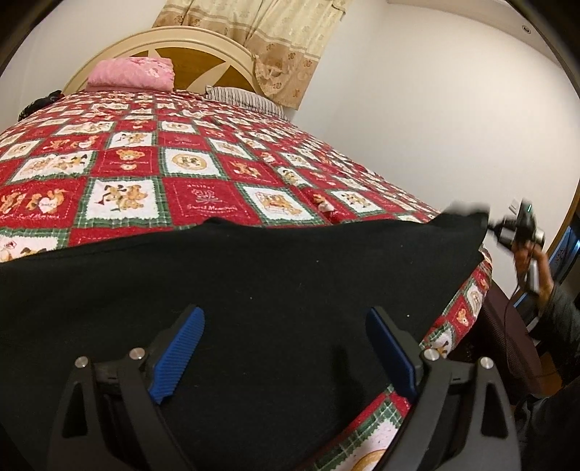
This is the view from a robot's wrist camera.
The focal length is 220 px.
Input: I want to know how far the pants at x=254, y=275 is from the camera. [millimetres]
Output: 146
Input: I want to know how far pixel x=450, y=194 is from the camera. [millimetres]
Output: 1273
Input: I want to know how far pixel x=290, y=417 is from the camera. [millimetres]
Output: 84
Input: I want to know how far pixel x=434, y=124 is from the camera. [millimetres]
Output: 1253
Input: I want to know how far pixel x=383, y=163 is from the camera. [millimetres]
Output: 1689
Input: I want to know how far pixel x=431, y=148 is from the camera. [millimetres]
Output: 1317
